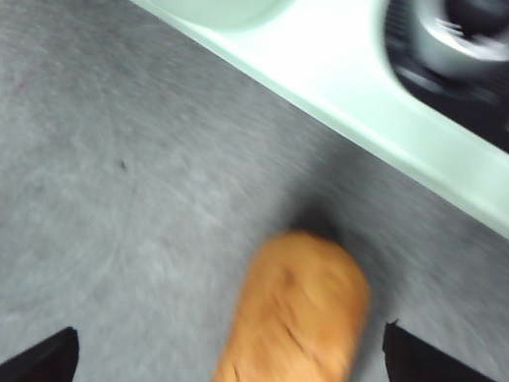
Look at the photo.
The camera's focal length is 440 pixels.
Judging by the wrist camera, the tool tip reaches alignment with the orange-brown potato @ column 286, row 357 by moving down.
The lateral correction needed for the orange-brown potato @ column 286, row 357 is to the right.
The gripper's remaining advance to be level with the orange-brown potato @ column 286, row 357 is 1 inch.
